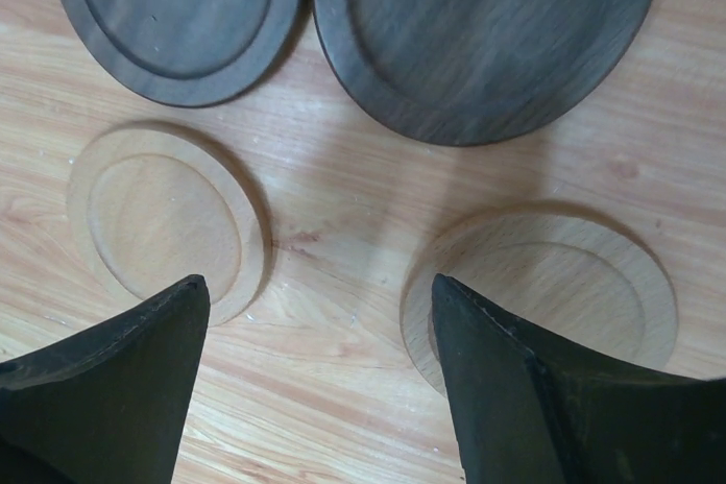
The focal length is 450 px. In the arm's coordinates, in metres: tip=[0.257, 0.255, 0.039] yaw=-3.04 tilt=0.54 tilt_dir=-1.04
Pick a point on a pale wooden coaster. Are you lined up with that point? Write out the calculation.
Pale wooden coaster: pixel (161, 208)
Spot straight below the gripper: (323, 252)
Error right in the image ≈ -0.066 m
Error up in the image ≈ 0.015 m
Image right, in the arm's axes = (cos(yaw), sin(yaw)) = (cos(-3.04), sin(-3.04)) = (-0.995, -0.101)
Image up, in the arm's axes = (-sin(yaw), cos(yaw)) = (0.101, -0.995)
Move = error right × image right + error up × image up = -0.066 × (-0.995, -0.101) + 0.015 × (0.101, -0.995) = (0.067, -0.008) m
New position = tip + move = (0.257, 0.255) + (0.067, -0.008) = (0.324, 0.247) m
Distance to move = √(0.067² + (-0.008)²) = 0.067 m
Lined up (within 0.02 m)? 0.067 ≥ 0.02, so no
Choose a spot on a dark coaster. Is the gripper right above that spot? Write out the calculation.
Dark coaster: pixel (464, 61)
Spot straight below the gripper: (323, 252)
Error right in the image ≈ 0.045 m
Error up in the image ≈ 0.069 m
Image right, in the arm's axes = (cos(yaw), sin(yaw)) = (cos(-3.04), sin(-3.04)) = (-0.995, -0.101)
Image up, in the arm's axes = (-sin(yaw), cos(yaw)) = (0.101, -0.995)
Move = error right × image right + error up × image up = 0.045 × (-0.995, -0.101) + 0.069 × (0.101, -0.995) = (-0.038, -0.073) m
New position = tip + move = (0.257, 0.255) + (-0.038, -0.073) = (0.219, 0.182) m
Distance to move = √((-0.038)² + (-0.073)²) = 0.082 m
Lined up (within 0.02 m)? 0.082 ≥ 0.02, so no
